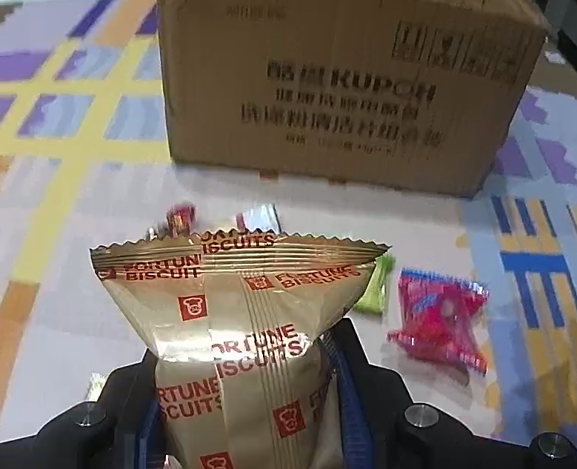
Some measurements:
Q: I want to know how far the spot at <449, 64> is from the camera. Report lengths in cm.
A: 24.0
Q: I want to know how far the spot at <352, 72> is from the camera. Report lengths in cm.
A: 25.2
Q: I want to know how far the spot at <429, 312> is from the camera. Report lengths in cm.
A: 23.5
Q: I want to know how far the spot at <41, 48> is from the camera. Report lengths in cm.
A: 43.2
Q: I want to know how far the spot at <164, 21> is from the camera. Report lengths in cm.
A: 23.3
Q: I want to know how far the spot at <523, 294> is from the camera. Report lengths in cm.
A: 28.3
